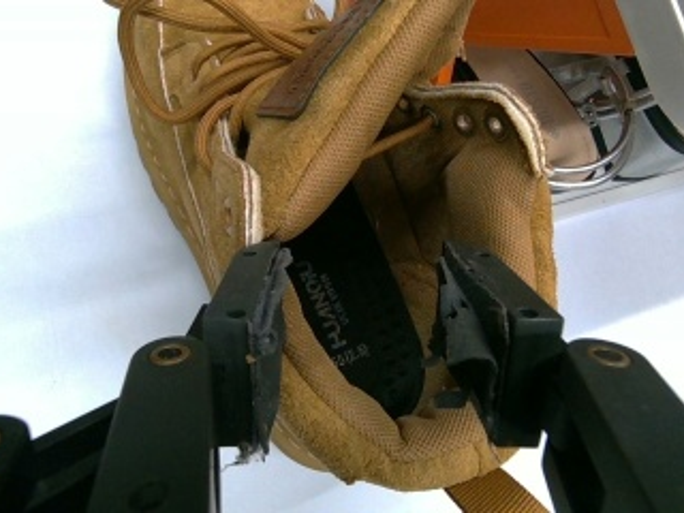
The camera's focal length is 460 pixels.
> So how far away from us is the point at (52, 302) in this picture? Reply in plain English.
The point at (52, 302) sits about 0.222 m away.
> Work out how far the point at (338, 152) is from the camera's viewpoint. Reply in plain English.
Estimated at 0.088 m.
> Please tell me the depth of the point at (674, 272) as seen from the camera. Reply in plain English.
0.334 m from the camera.
> How far off is the point at (50, 251) from whoever took this picture? Reply in plain English.
0.226 m from the camera.
> Which is the closer of the two, the point at (214, 54) or the point at (99, 323)? Reply in plain English.
That's the point at (214, 54).
